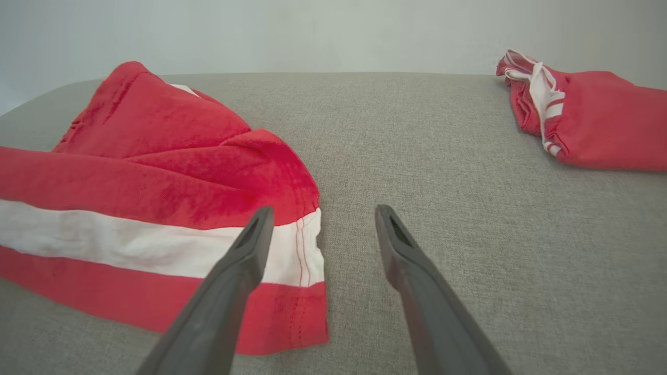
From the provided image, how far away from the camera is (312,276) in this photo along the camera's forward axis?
134 millimetres

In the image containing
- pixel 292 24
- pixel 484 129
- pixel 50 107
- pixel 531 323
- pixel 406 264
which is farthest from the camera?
pixel 292 24

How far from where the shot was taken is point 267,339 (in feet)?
0.417

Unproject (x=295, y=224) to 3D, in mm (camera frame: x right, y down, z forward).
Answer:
(-23, 11, 156)

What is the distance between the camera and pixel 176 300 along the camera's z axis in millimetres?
144

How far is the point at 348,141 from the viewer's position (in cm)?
23.0

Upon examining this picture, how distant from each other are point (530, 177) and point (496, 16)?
0.403m

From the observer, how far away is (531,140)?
220mm

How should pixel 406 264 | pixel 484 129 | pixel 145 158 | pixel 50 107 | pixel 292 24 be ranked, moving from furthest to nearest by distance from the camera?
pixel 292 24 → pixel 50 107 → pixel 484 129 → pixel 145 158 → pixel 406 264

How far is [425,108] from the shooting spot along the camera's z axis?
0.878 ft

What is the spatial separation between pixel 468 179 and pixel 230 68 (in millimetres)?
591

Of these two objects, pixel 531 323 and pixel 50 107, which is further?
pixel 50 107

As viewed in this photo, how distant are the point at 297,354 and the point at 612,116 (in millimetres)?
304

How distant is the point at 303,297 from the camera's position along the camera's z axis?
0.132 meters

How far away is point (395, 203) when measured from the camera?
18.0cm

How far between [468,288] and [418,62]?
493 millimetres

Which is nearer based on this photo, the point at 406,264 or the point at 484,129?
the point at 406,264

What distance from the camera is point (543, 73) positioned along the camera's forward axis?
24.9 cm

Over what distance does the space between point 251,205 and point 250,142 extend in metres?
0.041

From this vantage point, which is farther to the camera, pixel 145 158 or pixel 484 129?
pixel 484 129

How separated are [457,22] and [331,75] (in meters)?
0.269

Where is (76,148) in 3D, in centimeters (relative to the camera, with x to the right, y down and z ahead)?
(-17.3, -3.9, 16.7)

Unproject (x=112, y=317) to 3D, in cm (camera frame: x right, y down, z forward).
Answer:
(-13.1, 6.7, 14.7)
